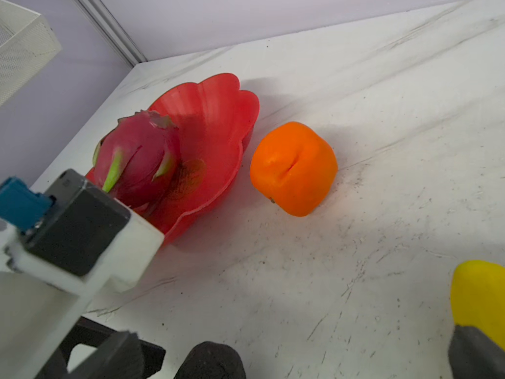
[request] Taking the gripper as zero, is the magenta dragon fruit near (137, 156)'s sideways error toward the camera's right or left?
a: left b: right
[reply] a
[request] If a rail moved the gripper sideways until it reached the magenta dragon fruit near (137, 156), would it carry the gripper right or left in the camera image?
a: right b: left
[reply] b
